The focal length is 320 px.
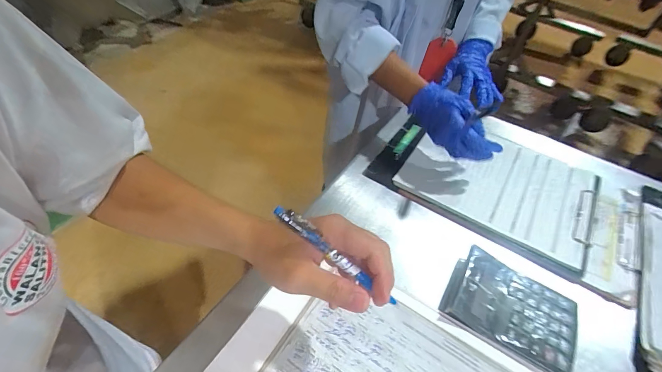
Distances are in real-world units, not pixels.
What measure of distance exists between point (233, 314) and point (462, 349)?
0.912ft

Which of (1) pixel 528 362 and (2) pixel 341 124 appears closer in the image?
(1) pixel 528 362

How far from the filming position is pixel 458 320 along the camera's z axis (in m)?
0.385

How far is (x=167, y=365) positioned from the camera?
36.2 centimetres

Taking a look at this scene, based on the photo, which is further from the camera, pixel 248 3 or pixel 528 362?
pixel 248 3

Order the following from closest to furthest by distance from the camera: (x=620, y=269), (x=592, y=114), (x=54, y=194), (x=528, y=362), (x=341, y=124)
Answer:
(x=54, y=194) < (x=528, y=362) < (x=620, y=269) < (x=341, y=124) < (x=592, y=114)

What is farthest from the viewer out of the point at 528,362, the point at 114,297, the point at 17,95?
the point at 114,297

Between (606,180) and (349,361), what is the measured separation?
0.552 m

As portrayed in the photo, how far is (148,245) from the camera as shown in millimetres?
1288

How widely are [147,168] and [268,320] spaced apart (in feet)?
0.744

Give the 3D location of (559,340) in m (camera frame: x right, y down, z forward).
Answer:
(0.267, 0.181, 0.375)

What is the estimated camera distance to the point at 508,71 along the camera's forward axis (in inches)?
96.72

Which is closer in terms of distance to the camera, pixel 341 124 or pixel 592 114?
pixel 341 124

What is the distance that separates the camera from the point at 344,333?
0.377 metres

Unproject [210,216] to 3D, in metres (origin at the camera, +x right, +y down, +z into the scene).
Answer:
(-0.126, 0.032, 0.335)

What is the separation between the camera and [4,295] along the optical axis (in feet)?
0.824

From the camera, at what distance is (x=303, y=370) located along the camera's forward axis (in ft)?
1.149

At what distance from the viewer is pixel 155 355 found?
2.436 feet

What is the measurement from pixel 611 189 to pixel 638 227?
0.253 ft

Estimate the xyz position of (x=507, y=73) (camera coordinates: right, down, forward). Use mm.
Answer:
(1363, -865, 2470)

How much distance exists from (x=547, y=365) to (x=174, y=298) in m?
1.225

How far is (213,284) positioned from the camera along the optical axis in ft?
4.326

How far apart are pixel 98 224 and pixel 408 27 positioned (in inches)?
50.47
